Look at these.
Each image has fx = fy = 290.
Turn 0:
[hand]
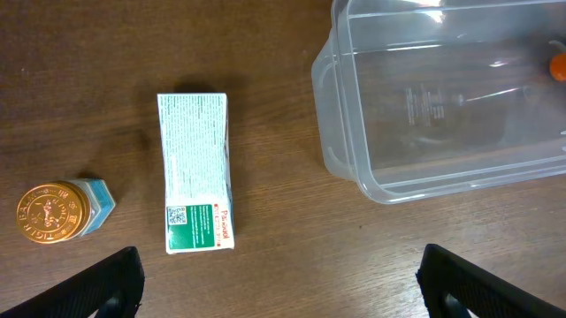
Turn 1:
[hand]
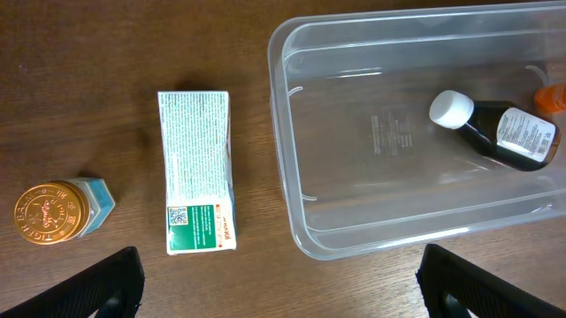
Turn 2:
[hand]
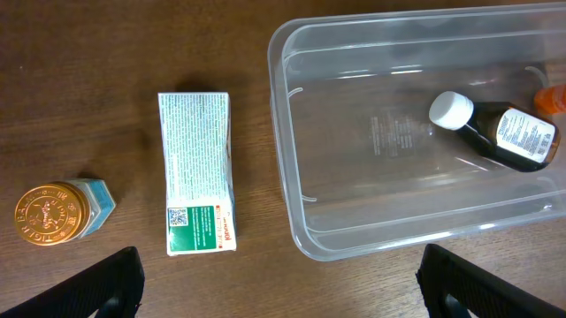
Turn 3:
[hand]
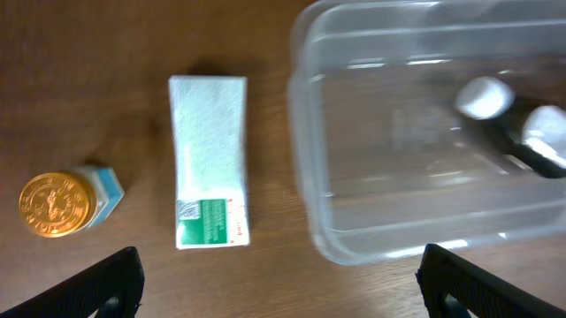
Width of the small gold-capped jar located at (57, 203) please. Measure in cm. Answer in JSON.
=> {"value_cm": 3.7}
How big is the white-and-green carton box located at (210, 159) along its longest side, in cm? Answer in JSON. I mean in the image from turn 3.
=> {"value_cm": 12.0}
